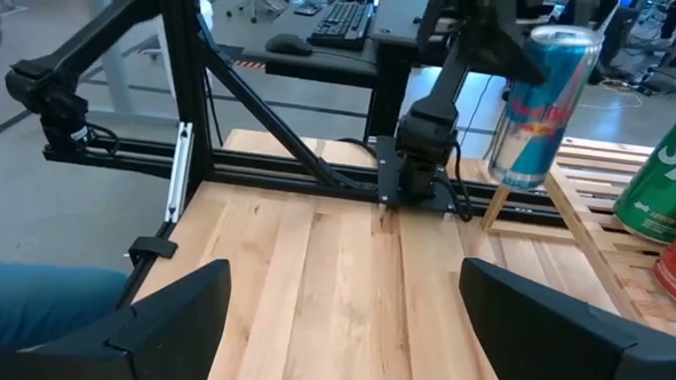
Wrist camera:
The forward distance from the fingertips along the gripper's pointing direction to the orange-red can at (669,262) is 160 mm.
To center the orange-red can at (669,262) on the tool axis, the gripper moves 269 mm right and 86 mm down.
